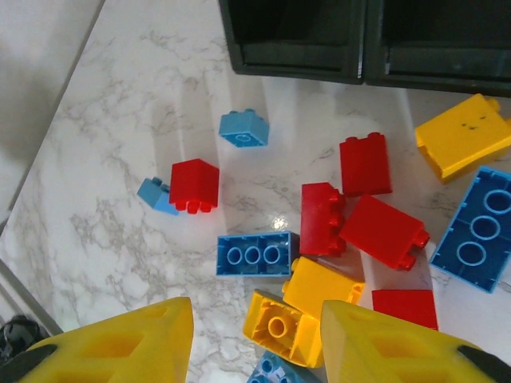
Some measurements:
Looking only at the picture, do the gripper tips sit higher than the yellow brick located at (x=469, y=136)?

No.

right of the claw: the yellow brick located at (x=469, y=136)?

yes

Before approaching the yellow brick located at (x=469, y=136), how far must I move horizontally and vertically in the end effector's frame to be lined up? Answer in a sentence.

The sideways and vertical offset from the gripper's axis to the yellow brick located at (x=469, y=136) is 12cm to the right and 3cm up.

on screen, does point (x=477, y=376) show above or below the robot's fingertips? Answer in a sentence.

In the image, point (x=477, y=376) is below the robot's fingertips.

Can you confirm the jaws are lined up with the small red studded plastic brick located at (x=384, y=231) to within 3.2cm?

no

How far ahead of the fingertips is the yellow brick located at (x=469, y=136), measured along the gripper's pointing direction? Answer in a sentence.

Ignoring sideways offset, the yellow brick located at (x=469, y=136) is ahead of the fingertips along the gripper's pointing direction by 10cm.

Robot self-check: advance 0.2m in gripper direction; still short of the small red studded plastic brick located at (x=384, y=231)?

no

